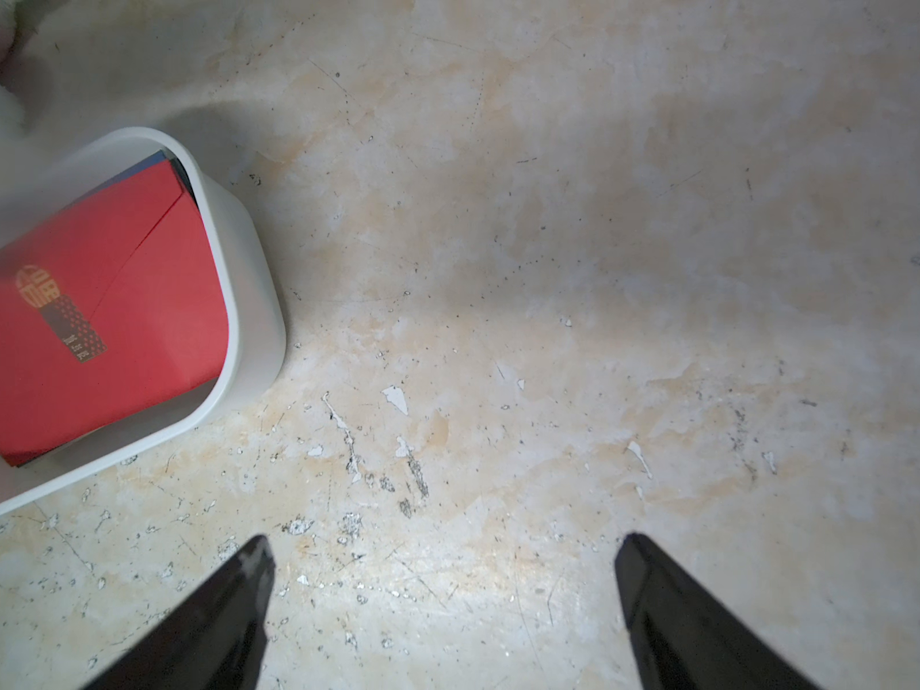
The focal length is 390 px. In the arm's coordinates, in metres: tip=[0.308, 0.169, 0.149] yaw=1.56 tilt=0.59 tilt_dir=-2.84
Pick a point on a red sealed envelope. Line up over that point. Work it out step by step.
Red sealed envelope: at (155, 333)
Going straight down, the gripper lands at: (482, 451)
Offset right in the picture ≈ -0.183 m
Offset up in the picture ≈ 0.064 m
Picture right, in the arm's axes = (cos(yaw), sin(yaw)) = (cos(1.56), sin(1.56)) = (0.011, 1.000)
Picture up, in the arm's axes = (-sin(yaw), cos(yaw)) = (-1.000, 0.011)
Move = offset right × picture right + offset up × picture up = -0.183 × (0.011, 1.000) + 0.064 × (-1.000, 0.011) = (-0.066, -0.182) m
Goal = tip + move = (0.308, 0.169) + (-0.066, -0.182) = (0.242, -0.013) m
Distance to move = √((-0.066)² + (-0.182)²) = 0.194 m
Lined up already (within 0.02 m)? 0.194 ≥ 0.02, so no
